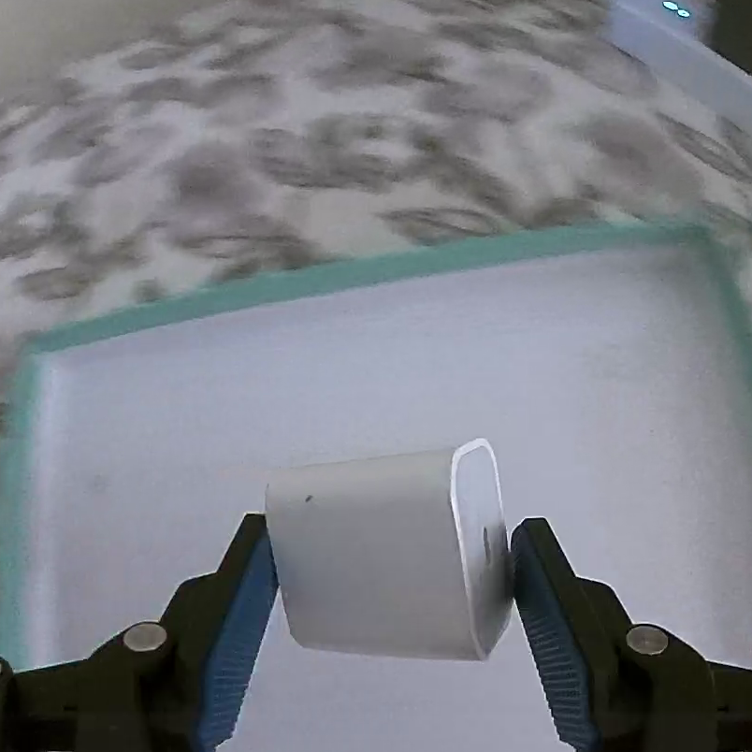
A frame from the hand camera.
Is the white power strip closer to the camera than the white charger cube seen at (391, 551)? Select closer if so, farther if not.
(A) closer
(B) farther
B

Horizontally in the photo, is the path from the white charger cube seen at (391, 551) to the white power strip to the right or to the left?
(A) left
(B) right
B

If the white power strip were slid to the white charger cube seen at (391, 551), which way would it move in the image, down or up?
(A) down
(B) up
A

